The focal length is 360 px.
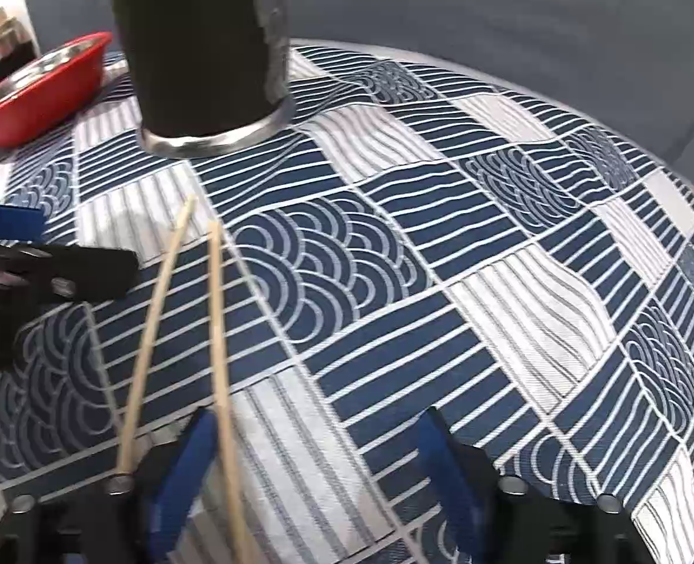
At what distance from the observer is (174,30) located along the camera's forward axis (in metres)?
0.140

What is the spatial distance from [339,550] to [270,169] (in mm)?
188

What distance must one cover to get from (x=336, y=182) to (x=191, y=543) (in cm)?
18.3

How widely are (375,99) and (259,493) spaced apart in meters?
0.273

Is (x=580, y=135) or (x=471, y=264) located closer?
(x=471, y=264)

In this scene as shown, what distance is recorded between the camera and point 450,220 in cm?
18.7

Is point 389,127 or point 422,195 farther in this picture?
point 389,127

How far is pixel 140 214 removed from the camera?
0.172 metres

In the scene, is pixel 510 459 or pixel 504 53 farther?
pixel 504 53

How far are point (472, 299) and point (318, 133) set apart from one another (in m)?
0.143

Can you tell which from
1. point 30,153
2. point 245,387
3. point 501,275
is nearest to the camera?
point 245,387

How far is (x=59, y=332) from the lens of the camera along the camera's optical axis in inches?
5.01

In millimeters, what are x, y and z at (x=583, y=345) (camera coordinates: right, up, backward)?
(118, -27, -150)

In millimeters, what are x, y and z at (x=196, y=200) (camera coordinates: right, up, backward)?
(-79, 45, -179)

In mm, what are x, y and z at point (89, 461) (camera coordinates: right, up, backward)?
(-97, -66, -99)

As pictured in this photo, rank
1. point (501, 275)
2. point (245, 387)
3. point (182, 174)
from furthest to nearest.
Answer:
point (182, 174)
point (501, 275)
point (245, 387)

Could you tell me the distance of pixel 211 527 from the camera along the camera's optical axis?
9.4cm

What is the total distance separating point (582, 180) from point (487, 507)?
0.270 meters

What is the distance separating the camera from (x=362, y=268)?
161 millimetres

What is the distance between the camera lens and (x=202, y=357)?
13.0 cm

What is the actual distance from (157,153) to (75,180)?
0.063 metres

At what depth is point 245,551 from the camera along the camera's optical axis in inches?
3.57

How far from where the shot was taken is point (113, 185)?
18.6 cm
